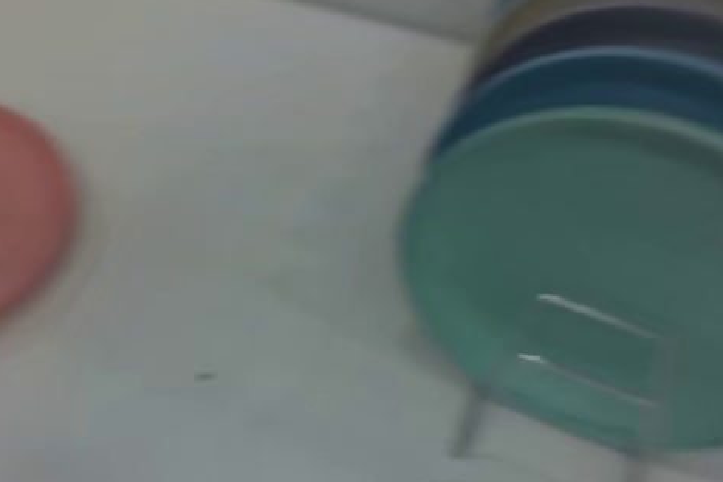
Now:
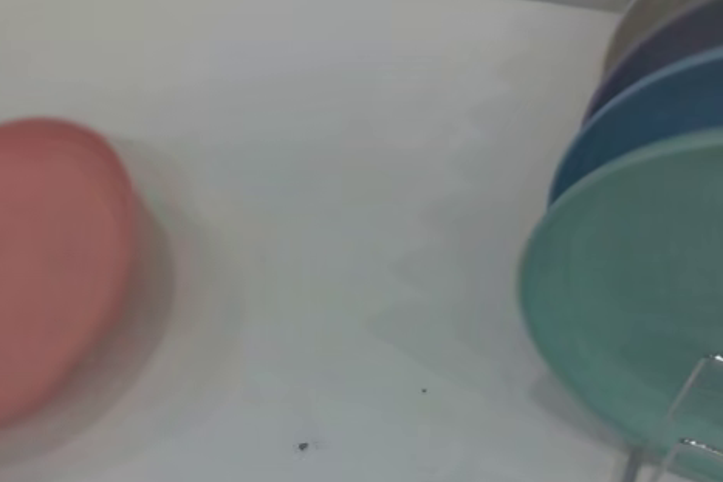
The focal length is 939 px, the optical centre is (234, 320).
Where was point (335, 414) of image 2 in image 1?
[231, 355]
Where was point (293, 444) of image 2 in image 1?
[193, 379]
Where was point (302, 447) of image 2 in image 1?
[196, 377]
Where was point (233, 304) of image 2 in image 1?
[140, 260]
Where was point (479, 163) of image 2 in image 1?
[357, 156]
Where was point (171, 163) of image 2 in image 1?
[82, 135]
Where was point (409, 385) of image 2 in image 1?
[296, 333]
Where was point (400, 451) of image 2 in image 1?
[287, 387]
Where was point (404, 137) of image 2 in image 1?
[295, 130]
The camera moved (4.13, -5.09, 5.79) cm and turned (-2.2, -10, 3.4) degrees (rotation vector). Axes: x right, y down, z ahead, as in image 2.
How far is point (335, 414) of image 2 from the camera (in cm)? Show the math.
In image 1: (231, 355)
Lens distortion: small
Without the rotation = (231, 355) rotated by (2.2, 10, -3.4) degrees = (397, 314)
Shift in y = 314 - 414 = -100 px
Pixels from centre = 314 - 320 = -6 px
Depth = (focal length * move down - pixels from centre * move ahead) / shift = (939 * (-5.09) - (-6) * 5.79) / (-100) = (-4779.51 - (-34.74)) / (-100) = -4744.77 / (-100) = 47.4 cm
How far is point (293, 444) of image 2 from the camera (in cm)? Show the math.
In image 1: (193, 379)
Lens distortion: small
Without the rotation = (193, 379) rotated by (2.2, 10, -3.4) degrees = (360, 341)
Shift in y = 341 - 444 = -103 px
Pixels from centre = 341 - 320 = 21 px
Depth = (focal length * move down - pixels from centre * move ahead) / shift = (939 * (-5.09) - 21 * 5.79) / (-103) = (-4779.51 - 121.59) / (-103) = -4901.1 / (-103) = 47.6 cm
